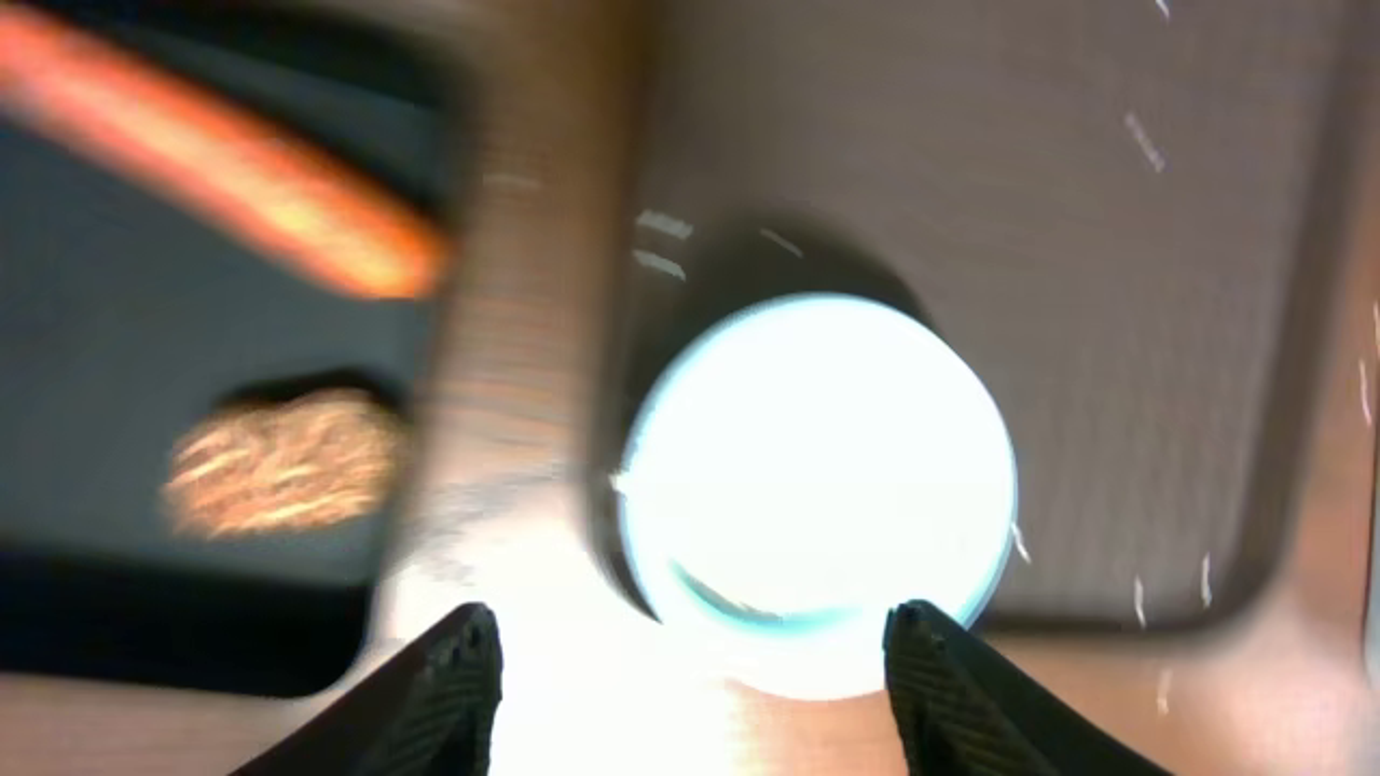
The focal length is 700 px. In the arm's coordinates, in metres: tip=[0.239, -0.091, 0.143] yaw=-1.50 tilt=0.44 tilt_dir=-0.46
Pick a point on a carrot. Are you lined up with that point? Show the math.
Carrot: pixel (89, 95)
Going straight down, the gripper lands at: (589, 453)
Offset right in the image ≈ -0.137 m
Offset up in the image ≈ 0.104 m
Image right, in the arm's axes = (cos(yaw), sin(yaw)) = (cos(-1.50), sin(-1.50)) = (0.071, -0.997)
Image up, in the arm's axes = (-sin(yaw), cos(yaw)) = (0.997, 0.071)
Move = offset right * image right + offset up * image up = -0.137 * (0.071, -0.997) + 0.104 * (0.997, 0.071) = (0.094, 0.144) m
Target = tip + move = (0.239, -0.091) + (0.094, 0.144) = (0.333, 0.053) m
Length of the move = sqrt(0.094^2 + 0.144^2) = 0.172 m
Lined up (within 0.02 m)? 0.172 >= 0.02, so no
